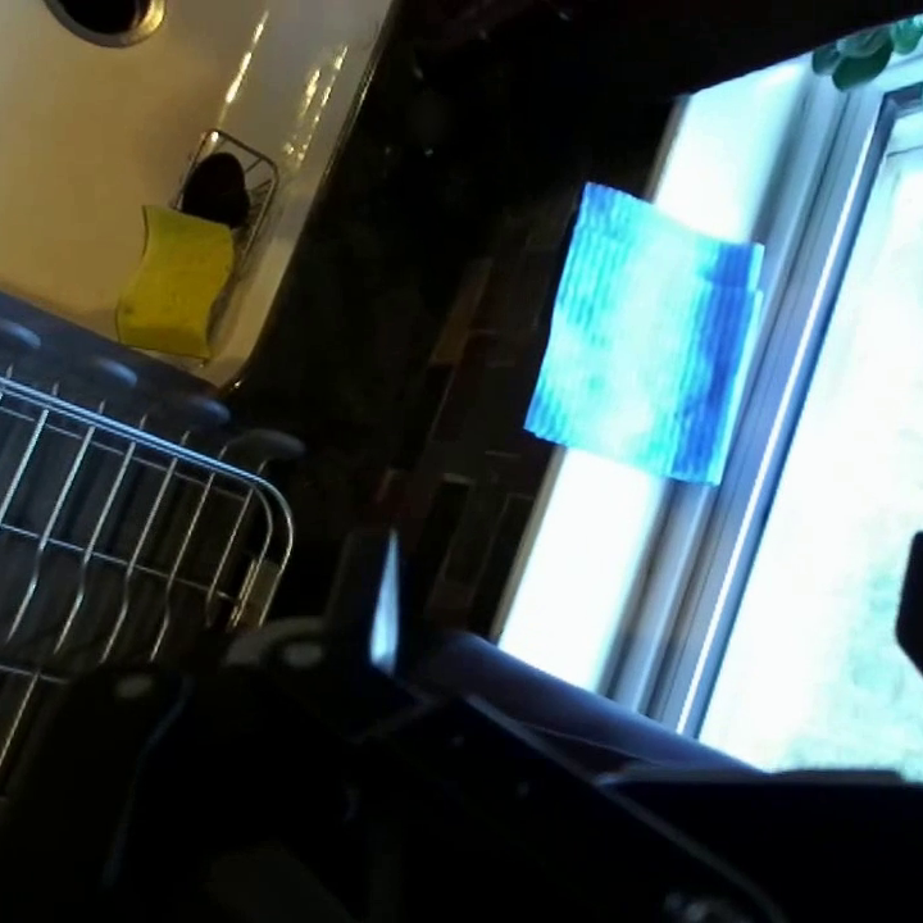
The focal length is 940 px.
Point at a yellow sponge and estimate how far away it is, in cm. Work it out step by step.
Position in the image: (164, 305)
Opposite edges: (135, 273), (218, 295)
Span in the image = sqrt((218 - 135)^2 + (295 - 273)^2) = 86 px
Real span: about 6.7 cm
Depth = focal length * real span / span in the image = 940 * 6.7 / 86 = 73.2 cm
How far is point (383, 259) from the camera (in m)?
0.813
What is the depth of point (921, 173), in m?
0.657
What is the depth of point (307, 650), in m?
0.115
